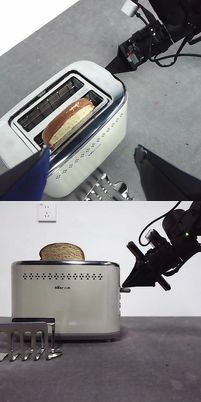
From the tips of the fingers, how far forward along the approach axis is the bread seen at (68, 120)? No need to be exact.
approx. 18 cm
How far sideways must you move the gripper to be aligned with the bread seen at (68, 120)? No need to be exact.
4 cm to the left
